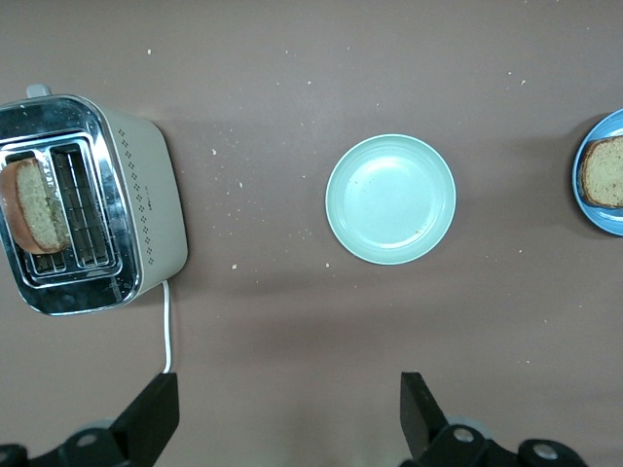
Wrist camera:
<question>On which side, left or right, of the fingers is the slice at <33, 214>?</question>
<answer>Left.</answer>
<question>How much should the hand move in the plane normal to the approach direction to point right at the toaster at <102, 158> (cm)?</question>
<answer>Left by 22.4 centimetres and up by 12.8 centimetres.</answer>
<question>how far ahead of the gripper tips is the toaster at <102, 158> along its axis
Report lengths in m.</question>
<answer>Around 0.260 metres.</answer>
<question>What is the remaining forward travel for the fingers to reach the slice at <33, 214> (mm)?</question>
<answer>Around 233 millimetres.</answer>
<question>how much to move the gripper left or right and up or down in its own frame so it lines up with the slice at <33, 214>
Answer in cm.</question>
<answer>Left by 28.4 centimetres and up by 6.6 centimetres.</answer>
